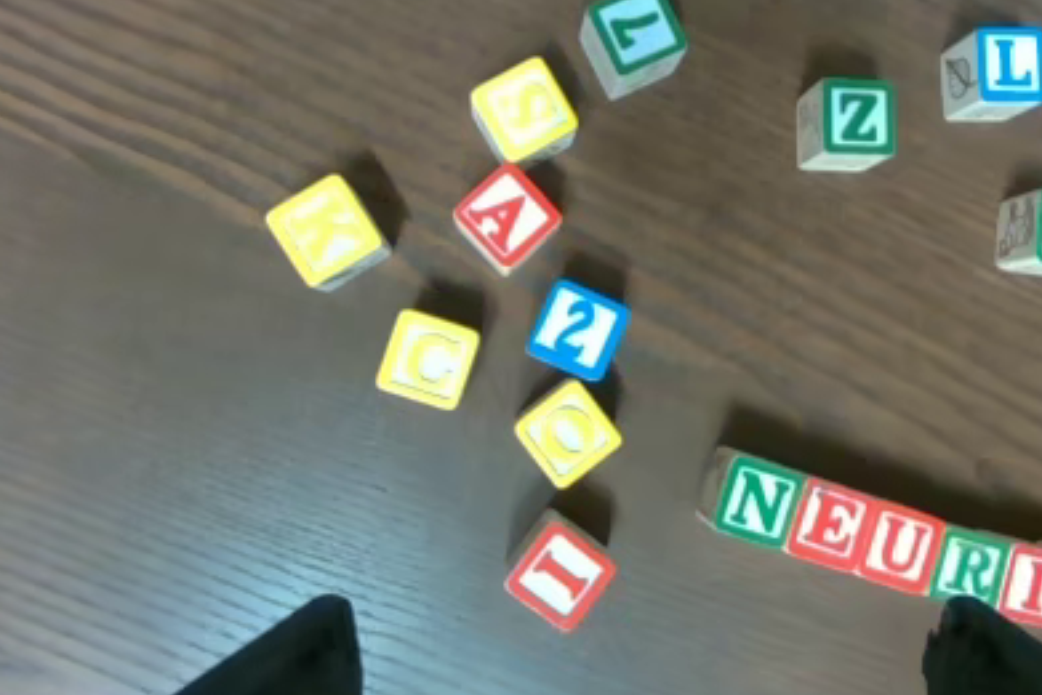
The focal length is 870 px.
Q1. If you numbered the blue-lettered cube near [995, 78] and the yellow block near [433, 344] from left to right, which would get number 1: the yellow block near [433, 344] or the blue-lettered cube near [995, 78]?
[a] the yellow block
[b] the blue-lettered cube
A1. [a] the yellow block

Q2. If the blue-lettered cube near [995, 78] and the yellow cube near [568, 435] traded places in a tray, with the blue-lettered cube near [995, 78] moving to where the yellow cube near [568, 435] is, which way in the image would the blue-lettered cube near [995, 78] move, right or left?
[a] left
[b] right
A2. [a] left

